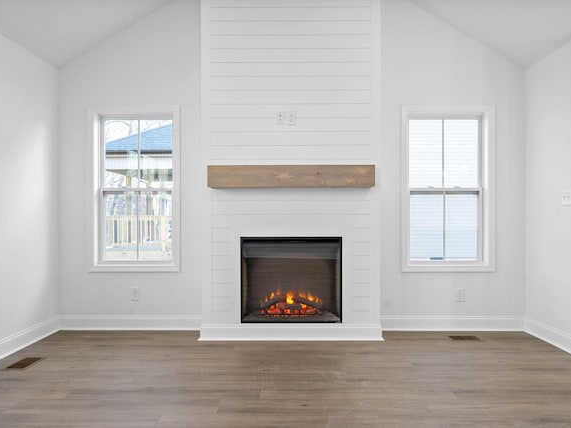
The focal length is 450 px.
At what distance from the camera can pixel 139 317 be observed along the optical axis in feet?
14.4

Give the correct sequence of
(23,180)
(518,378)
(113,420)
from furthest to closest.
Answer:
(23,180)
(518,378)
(113,420)

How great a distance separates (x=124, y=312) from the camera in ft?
14.4

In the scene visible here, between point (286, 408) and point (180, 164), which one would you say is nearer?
point (286, 408)

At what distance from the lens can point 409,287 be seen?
14.3 ft

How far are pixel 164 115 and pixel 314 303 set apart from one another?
91.6 inches

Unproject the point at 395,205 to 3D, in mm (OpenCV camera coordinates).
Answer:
(1069, -82, 4357)

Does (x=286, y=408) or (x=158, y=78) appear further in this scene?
(x=158, y=78)

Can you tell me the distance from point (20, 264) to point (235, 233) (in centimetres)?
180

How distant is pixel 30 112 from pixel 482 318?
14.9ft

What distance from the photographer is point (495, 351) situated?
3.60m

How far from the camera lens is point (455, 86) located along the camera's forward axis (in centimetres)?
433

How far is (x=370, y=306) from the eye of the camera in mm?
3922

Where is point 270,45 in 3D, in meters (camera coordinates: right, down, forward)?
(-0.13, -1.48, 3.94)

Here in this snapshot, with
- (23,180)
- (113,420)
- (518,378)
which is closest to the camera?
(113,420)

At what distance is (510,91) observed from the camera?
170 inches

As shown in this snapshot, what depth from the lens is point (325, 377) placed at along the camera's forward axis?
2986 millimetres

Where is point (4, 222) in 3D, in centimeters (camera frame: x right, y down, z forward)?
(-223, 7, 359)

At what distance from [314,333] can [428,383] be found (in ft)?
4.06

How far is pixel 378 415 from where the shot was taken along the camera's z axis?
242 centimetres

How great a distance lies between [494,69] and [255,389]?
3665mm

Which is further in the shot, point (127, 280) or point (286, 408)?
point (127, 280)

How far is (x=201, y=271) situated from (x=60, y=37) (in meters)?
2.46
